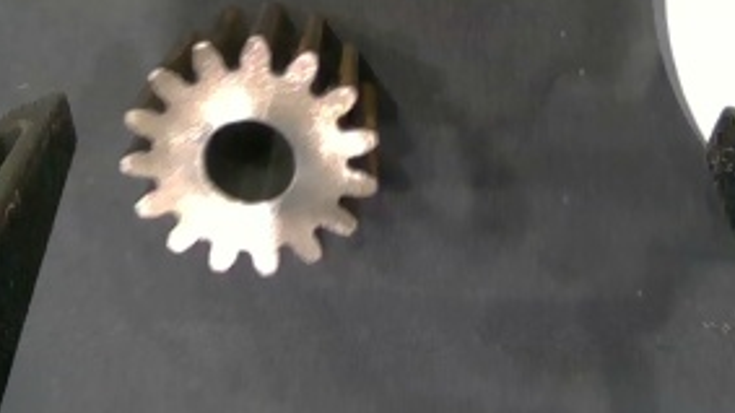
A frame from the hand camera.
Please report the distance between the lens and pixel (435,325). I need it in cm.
18.5 centimeters

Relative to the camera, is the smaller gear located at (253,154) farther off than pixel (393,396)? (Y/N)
N

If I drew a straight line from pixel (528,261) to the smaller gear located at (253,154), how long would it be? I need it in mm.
65 millimeters

